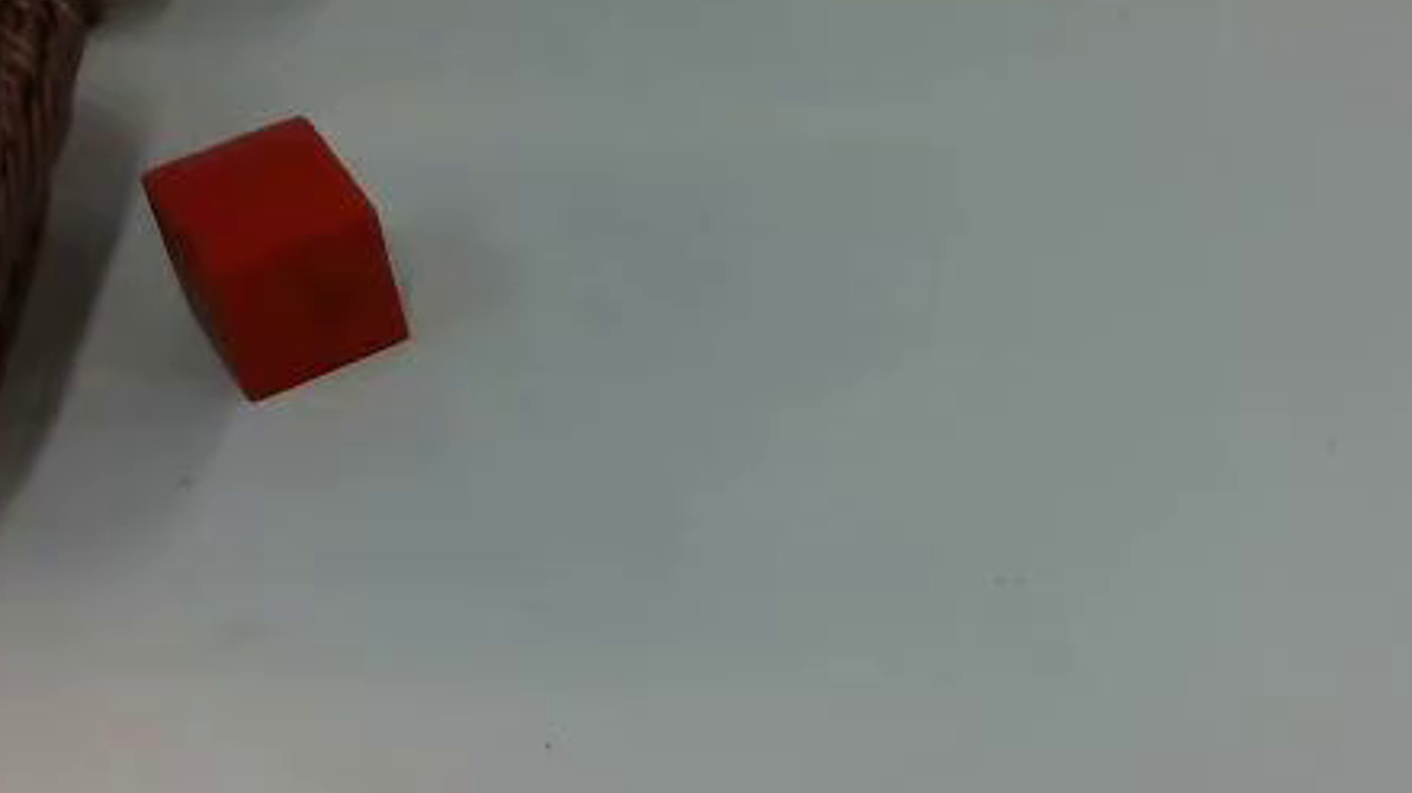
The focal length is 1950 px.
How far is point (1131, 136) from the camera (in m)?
0.611
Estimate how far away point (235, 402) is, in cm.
54.8
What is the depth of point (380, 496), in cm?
52.4
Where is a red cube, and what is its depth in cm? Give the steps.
Pixel: (274, 242)
Endpoints: (234, 139), (327, 372)
Apparent span = sqrt((327 - 234)**2 + (372 - 139)**2) = 251 px
True span ~ 6.7 cm
Distance from the camera = focal length * true span / apparent span = 1950 * 6.7 / 251 = 52.1 cm
